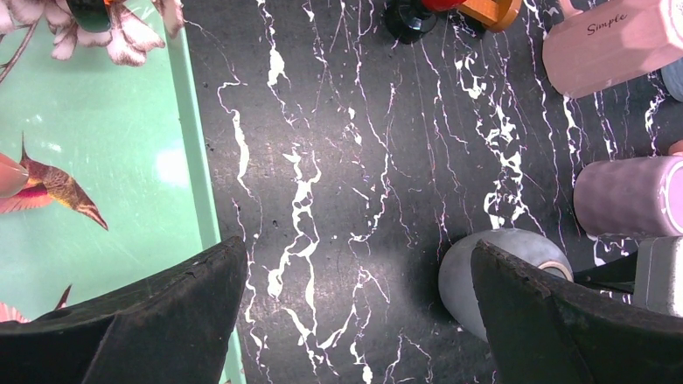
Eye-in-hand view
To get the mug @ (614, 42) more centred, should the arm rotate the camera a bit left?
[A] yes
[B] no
B
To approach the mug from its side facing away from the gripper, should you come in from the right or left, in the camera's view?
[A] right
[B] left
A
